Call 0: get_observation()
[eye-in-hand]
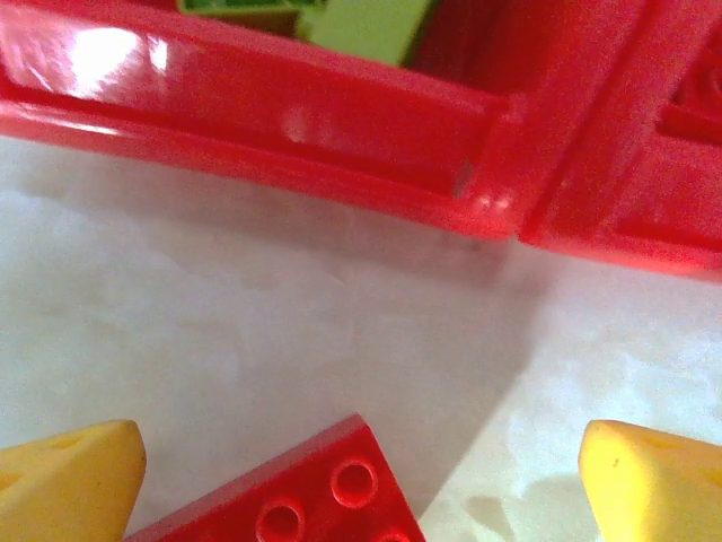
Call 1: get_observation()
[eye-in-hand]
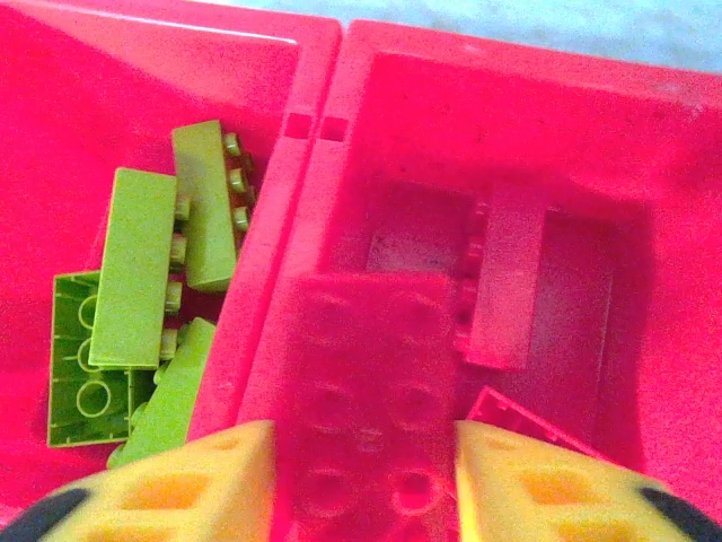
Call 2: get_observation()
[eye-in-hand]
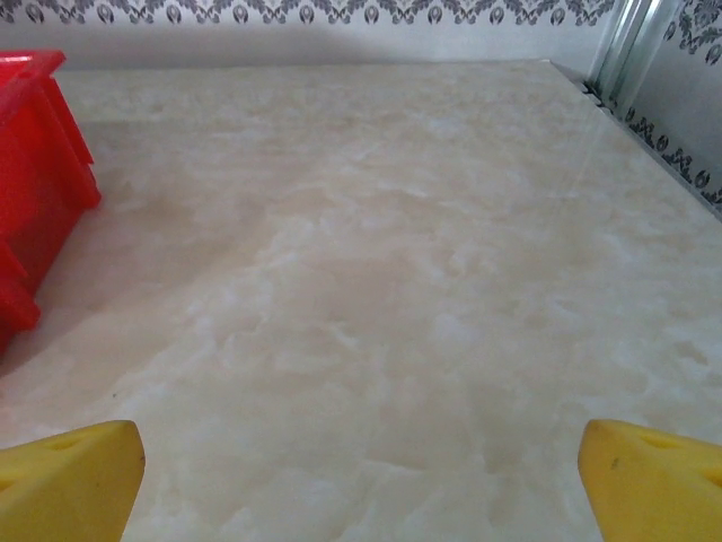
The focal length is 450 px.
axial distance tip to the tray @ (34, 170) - 14.1 cm
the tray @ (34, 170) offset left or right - 15.5 cm to the left
